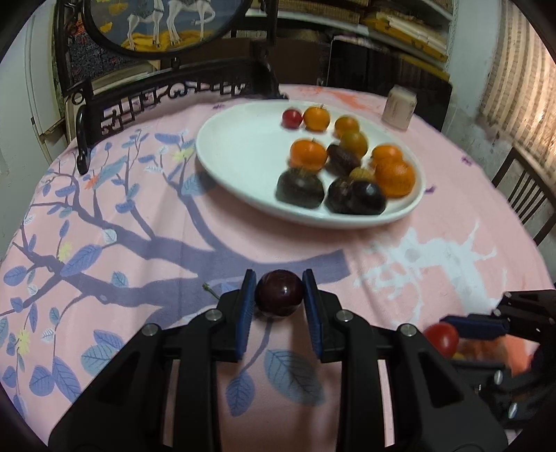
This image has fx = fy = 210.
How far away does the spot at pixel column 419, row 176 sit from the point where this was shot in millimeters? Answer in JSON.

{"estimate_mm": 191}

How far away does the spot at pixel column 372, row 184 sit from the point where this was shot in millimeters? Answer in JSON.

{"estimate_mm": 140}

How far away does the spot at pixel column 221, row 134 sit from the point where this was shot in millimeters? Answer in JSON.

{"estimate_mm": 231}

